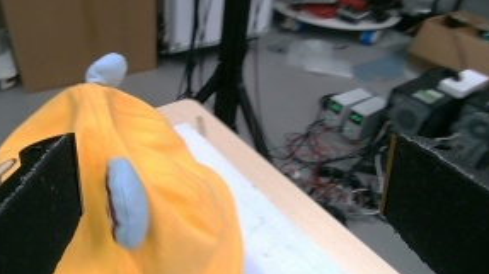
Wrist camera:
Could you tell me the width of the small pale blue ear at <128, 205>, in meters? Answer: around 0.017 meters
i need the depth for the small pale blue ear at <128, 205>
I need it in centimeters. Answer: around 16.2 centimeters
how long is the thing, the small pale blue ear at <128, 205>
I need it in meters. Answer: around 0.040 meters
